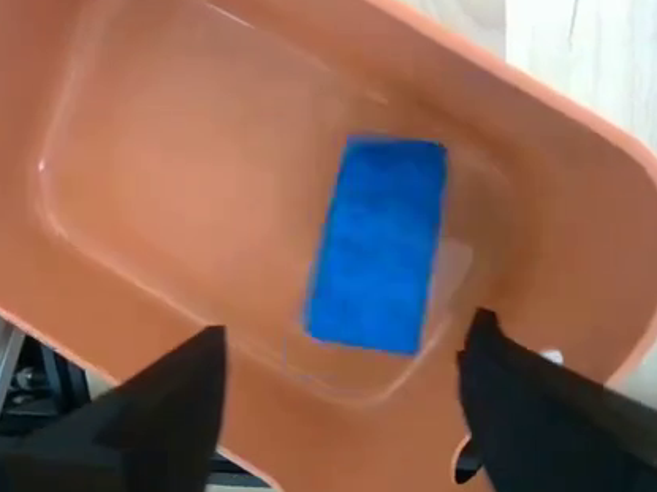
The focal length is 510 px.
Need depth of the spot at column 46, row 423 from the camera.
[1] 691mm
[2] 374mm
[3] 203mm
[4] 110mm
3
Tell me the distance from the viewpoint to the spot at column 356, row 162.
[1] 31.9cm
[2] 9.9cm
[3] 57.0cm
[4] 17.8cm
4
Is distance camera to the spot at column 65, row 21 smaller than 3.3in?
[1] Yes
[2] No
2
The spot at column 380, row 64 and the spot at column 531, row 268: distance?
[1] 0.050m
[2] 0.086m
2
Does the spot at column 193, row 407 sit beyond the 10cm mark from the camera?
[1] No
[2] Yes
1
